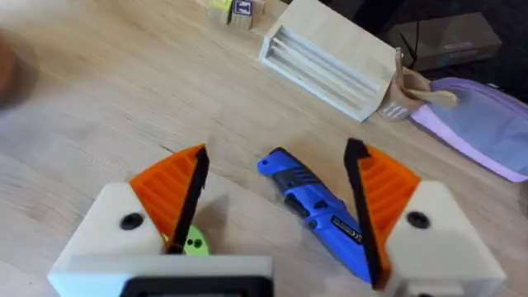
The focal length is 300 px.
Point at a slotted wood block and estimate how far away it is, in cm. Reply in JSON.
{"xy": [330, 57], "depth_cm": 42.8}
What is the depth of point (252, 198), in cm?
38.2
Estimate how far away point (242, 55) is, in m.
0.457
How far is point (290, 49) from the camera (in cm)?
44.0
